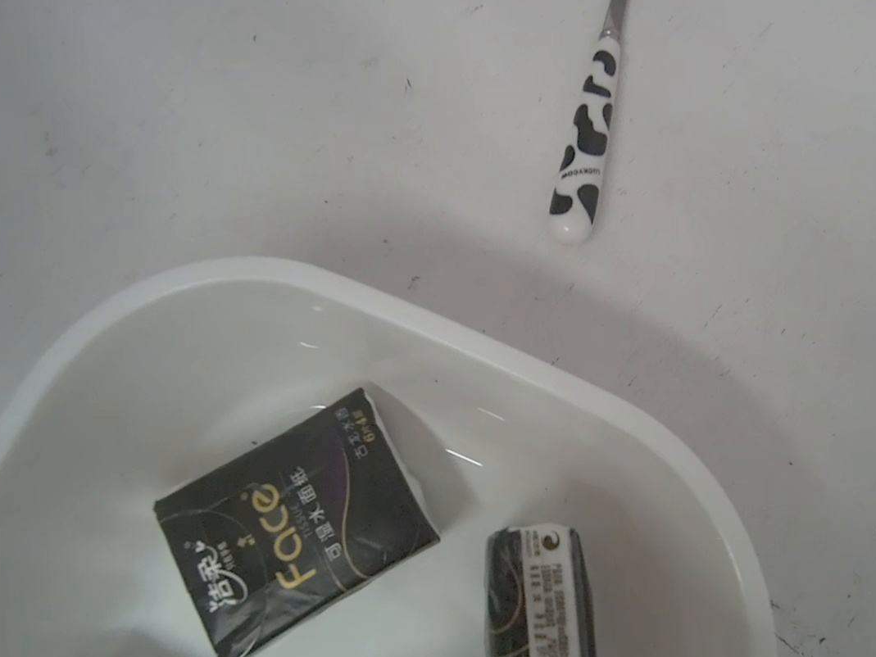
Consider the black-and-white handle. Is the white storage box at pixel [43, 597] to its right or its left in the image?
Answer: left
In this photo, with respect to the packet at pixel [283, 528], does the black-and-white handle appear left or right?
Answer: right
With respect to the picture, does the packet head down or up to reach the black-and-white handle?
Answer: up
